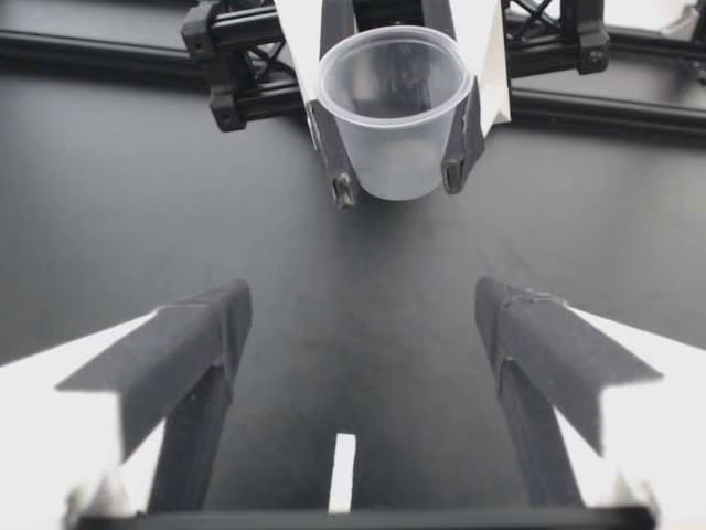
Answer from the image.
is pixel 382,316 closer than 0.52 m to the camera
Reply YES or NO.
YES
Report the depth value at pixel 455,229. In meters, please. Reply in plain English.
The distance from the camera to pixel 455,229 is 0.451 m.
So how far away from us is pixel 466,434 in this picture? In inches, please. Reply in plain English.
The z-distance from the camera to pixel 466,434 is 13.0 in.
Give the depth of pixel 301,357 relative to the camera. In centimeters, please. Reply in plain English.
From the lens, pixel 301,357 is about 35.8 cm away.
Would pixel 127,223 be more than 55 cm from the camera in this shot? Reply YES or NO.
NO
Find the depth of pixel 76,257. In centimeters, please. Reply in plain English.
The camera is separated from pixel 76,257 by 40.0 cm.
